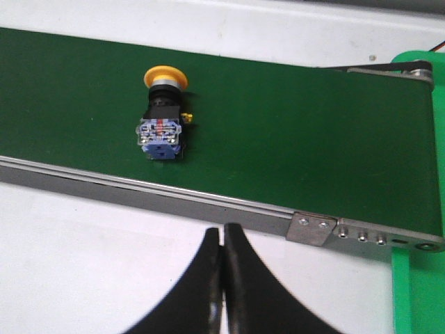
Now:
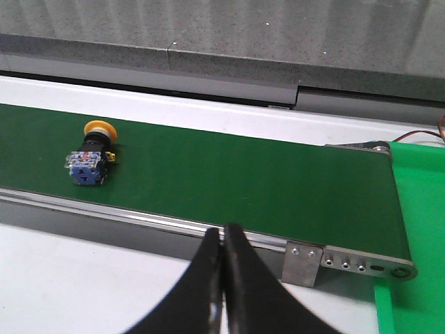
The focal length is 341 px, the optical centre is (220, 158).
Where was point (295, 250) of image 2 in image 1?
[303, 220]
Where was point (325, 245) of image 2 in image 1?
[341, 218]
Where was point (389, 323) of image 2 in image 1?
[405, 296]
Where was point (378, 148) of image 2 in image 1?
[417, 72]
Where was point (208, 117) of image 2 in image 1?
[199, 20]
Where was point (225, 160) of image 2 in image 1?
[219, 98]
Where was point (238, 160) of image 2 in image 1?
[236, 98]
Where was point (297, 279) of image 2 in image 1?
[303, 240]
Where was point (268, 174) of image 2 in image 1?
[272, 117]
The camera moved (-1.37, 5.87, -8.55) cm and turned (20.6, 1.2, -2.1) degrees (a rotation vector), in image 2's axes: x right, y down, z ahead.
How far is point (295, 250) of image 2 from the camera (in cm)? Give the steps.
In image 1: (303, 220)
Lens distortion: small
Corrected for the turn = (303, 220) rotated by (-20.6, -1.2, 2.1) degrees = (302, 365)
Shift in y = 365 - 250 = 115 px
Pixels from centre = 365 - 158 = 207 px
Depth = (focal length * move down - pixels from centre * move ahead) / shift = (341 * 5.87 - 207 * (-8.55)) / 115 = (2001.67 - (-1769.85)) / 115 = 3771.52 / 115 = 32.8 cm
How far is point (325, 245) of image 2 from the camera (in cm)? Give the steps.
In image 1: (341, 218)
Lens distortion: small
Corrected for the turn = (341, 218) rotated by (-20.6, -1.2, 2.1) degrees = (345, 364)
Shift in y = 364 - 245 = 119 px
Pixels from centre = 364 - 158 = 206 px
Depth = (focal length * move down - pixels from centre * move ahead) / shift = (341 * 5.87 - 206 * (-8.55)) / 119 = (2001.67 - (-1761.3)) / 119 = 3762.97 / 119 = 31.6 cm
